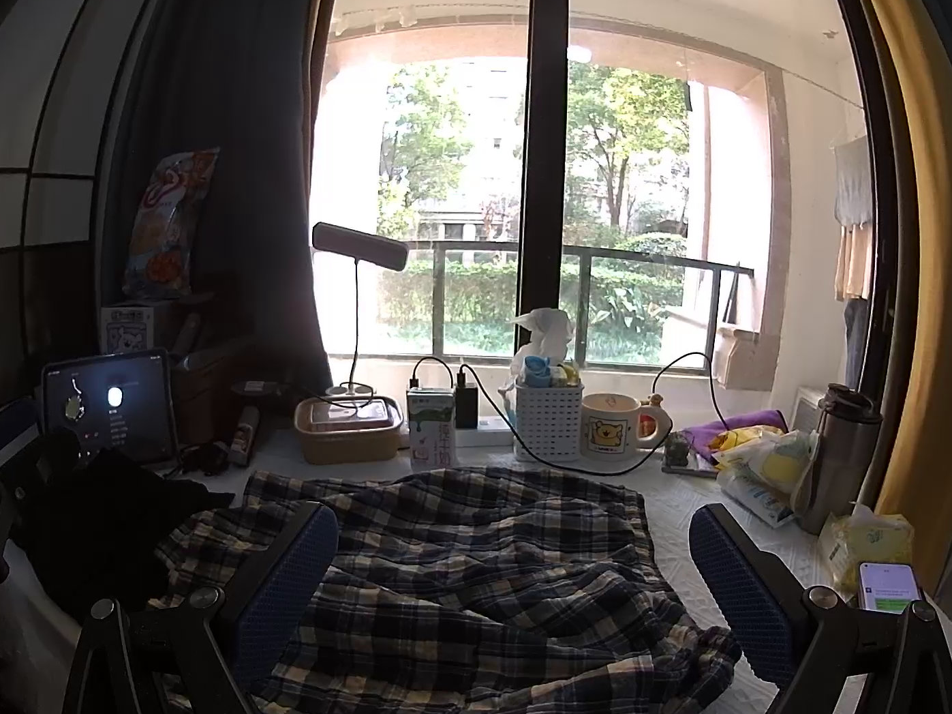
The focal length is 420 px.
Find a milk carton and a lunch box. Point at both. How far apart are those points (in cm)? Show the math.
Milk carton: pixel (431, 428), depth ≈ 57.4 cm
Lunch box: pixel (347, 428), depth ≈ 56.0 cm
Gap in the image plane ≈ 12.2 cm
Depth gap = 57.4 − 56.0 = 1.4 cm
Distance = √(gap in the image plane² + depth gap²) = √(12.2² + 1.4²) = 12.3 cm
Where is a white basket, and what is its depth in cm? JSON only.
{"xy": [550, 417], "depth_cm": 59.3}
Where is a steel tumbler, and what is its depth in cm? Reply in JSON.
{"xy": [839, 457], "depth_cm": 35.4}
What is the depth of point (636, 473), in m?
0.57
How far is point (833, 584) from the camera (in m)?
0.29
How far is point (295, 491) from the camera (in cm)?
45.2
